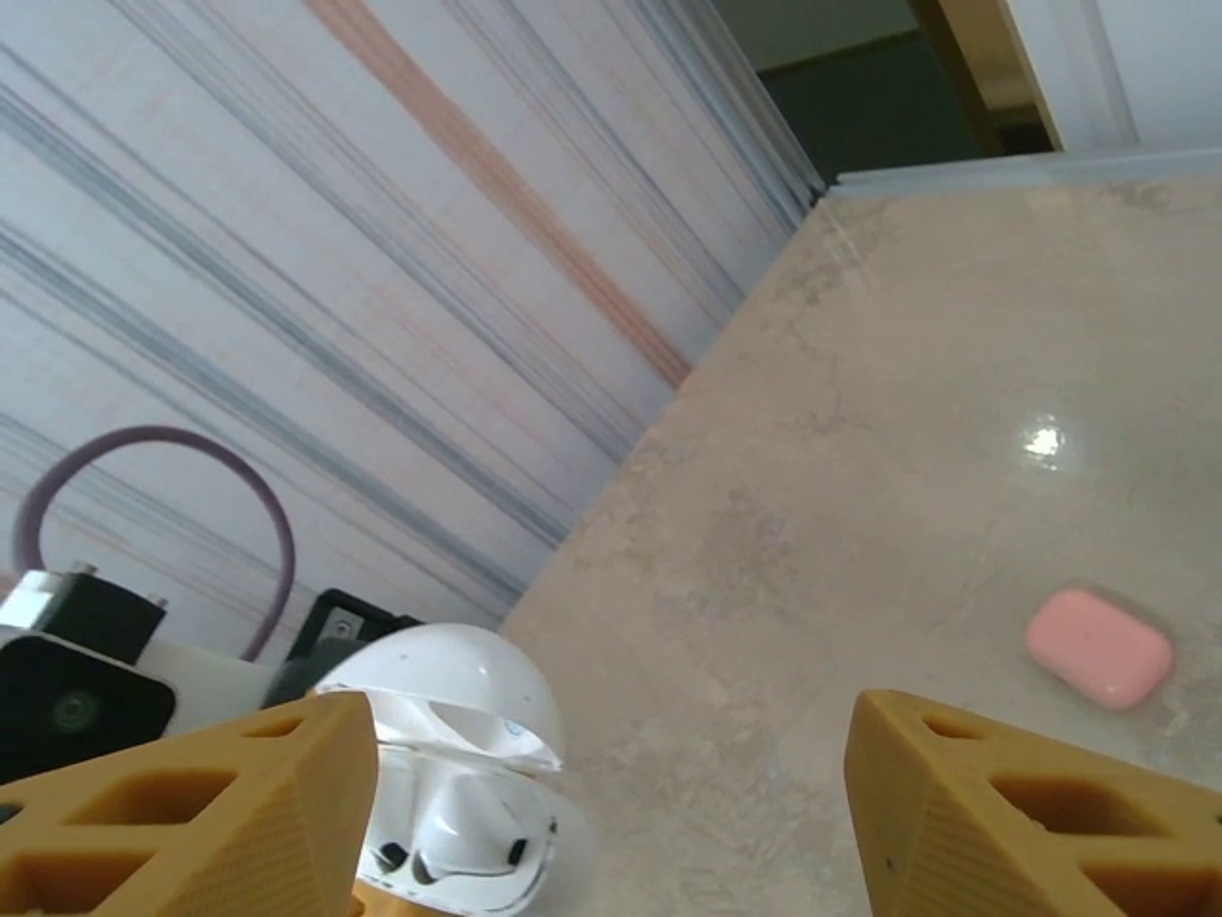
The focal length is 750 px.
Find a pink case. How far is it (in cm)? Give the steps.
Pixel: (1114, 658)
Edges: (1074, 685), (1123, 612)
Size in the image = sqrt((1123 - 1074)^2 + (685 - 612)^2) = 88 px
Real size: about 4.3 cm
Depth = focal length * real size / size in the image = 750 * 4.3 / 88 = 36.6 cm
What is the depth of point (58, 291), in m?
0.56
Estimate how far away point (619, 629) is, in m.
0.62
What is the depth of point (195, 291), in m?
0.60
